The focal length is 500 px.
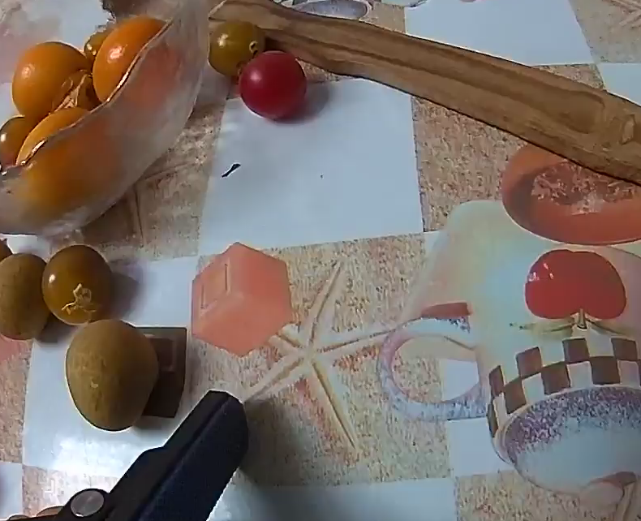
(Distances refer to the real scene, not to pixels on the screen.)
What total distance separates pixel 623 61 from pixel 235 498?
0.184m

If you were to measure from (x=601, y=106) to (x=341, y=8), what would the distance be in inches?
4.38

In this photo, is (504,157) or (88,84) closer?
(504,157)

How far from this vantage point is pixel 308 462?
11.2cm

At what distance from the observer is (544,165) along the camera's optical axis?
0.431 feet

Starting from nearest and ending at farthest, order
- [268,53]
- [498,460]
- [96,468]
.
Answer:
[498,460] < [96,468] < [268,53]

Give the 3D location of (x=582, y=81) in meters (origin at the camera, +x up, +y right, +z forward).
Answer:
(0.061, 0.085, 0.143)

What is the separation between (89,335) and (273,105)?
0.287ft

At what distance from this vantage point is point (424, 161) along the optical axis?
0.462 ft

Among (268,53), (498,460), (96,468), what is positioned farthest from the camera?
(268,53)

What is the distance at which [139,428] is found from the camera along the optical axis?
4.98 inches

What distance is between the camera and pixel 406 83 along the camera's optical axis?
0.151 m

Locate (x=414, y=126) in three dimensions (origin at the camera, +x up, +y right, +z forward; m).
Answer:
(0.041, 0.028, 0.148)

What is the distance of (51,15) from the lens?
0.597ft

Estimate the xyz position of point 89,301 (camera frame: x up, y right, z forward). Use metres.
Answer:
(-0.012, -0.068, 0.134)

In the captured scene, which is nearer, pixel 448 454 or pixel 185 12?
pixel 448 454

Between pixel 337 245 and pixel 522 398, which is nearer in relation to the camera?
pixel 522 398

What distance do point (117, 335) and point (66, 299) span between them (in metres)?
0.028

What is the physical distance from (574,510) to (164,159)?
0.529 feet

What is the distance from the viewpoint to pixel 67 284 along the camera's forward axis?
0.431 feet

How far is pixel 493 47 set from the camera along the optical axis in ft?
0.517

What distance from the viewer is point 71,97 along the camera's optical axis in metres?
0.158

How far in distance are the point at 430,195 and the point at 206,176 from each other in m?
0.072
